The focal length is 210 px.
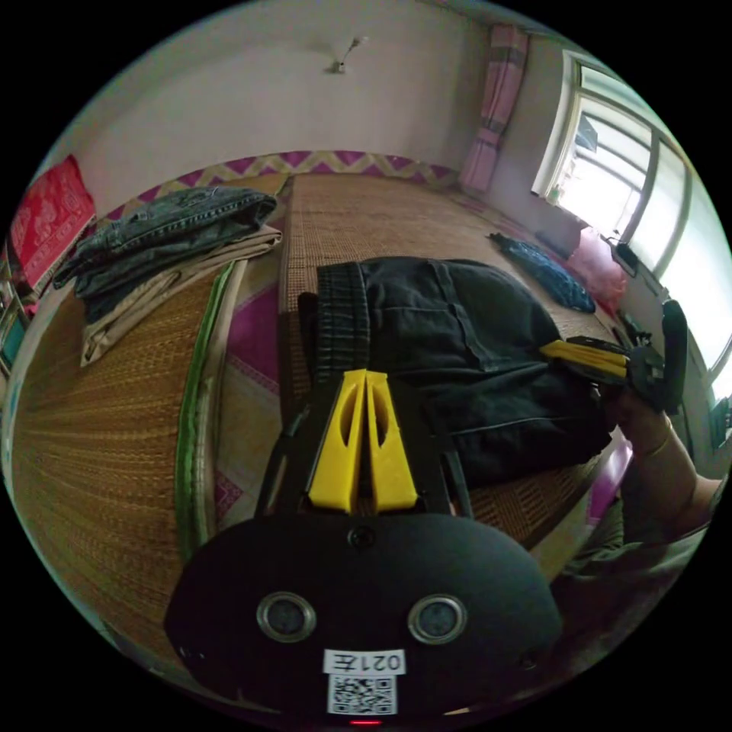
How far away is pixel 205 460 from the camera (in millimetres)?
152

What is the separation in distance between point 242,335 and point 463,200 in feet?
5.678

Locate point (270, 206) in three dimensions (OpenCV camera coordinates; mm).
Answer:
(-171, -284, 282)

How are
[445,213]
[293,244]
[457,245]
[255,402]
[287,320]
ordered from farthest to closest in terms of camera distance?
[445,213] → [457,245] → [293,244] → [287,320] → [255,402]

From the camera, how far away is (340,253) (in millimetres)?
377

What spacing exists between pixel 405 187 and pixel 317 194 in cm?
75.5

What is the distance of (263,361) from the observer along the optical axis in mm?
237

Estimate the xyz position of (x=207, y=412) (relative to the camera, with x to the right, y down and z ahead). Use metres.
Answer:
(-0.161, 0.041, 0.175)

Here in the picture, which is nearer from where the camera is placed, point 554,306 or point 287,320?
point 287,320

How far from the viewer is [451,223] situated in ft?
2.153

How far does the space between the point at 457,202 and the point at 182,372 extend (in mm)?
1554

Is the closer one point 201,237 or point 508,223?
point 201,237

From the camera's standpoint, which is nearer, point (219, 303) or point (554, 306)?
point (219, 303)

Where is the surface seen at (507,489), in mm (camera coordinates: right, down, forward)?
(143, 123, 176)

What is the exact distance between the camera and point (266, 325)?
10.48 inches

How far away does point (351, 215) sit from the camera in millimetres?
536

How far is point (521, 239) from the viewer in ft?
2.727

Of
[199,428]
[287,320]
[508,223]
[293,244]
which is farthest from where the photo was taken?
[508,223]

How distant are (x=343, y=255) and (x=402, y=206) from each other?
1.900 feet

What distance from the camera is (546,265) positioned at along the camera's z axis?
0.481m

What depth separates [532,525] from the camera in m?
0.154

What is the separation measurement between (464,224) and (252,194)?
0.778 metres

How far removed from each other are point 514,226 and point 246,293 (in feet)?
5.362
